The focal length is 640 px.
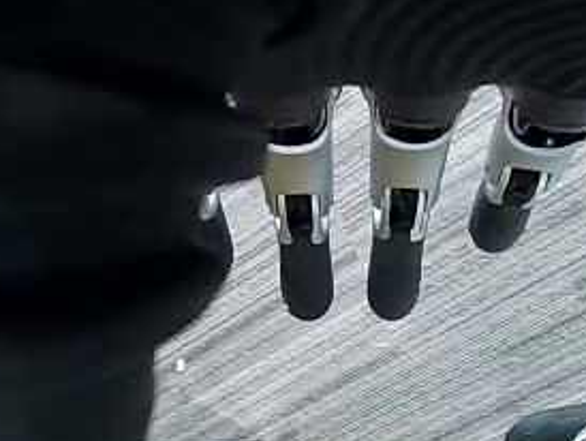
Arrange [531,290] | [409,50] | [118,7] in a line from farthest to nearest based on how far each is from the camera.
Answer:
[531,290] → [409,50] → [118,7]

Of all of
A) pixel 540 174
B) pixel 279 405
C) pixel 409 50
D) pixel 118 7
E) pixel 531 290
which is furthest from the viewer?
pixel 279 405

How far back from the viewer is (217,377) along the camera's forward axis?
27.27 inches

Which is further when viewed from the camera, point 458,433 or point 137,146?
point 458,433

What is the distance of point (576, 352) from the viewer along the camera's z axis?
504 mm

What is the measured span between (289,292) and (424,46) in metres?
0.099

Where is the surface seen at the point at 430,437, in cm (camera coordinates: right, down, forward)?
(12.5, 19.7, 55.2)

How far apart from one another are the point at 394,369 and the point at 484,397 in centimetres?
9.0

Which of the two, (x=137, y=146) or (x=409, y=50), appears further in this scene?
(x=409, y=50)

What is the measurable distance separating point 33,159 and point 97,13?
11 millimetres

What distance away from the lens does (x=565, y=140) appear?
13.1 cm

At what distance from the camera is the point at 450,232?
0.588 meters

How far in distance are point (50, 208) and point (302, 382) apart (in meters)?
0.609

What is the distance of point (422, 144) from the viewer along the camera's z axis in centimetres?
13.8

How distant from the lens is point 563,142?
13.2cm

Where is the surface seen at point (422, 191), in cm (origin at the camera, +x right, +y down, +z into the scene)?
(3.1, -0.7, 15.5)

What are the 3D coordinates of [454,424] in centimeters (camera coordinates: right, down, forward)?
(14.4, 18.2, 54.4)

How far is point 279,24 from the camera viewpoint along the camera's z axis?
0.067 m

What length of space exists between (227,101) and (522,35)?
0.046 m

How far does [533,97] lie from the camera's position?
0.114 metres

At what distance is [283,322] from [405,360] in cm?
14.2

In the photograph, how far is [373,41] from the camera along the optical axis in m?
0.087

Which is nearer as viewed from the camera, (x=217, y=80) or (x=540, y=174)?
(x=217, y=80)
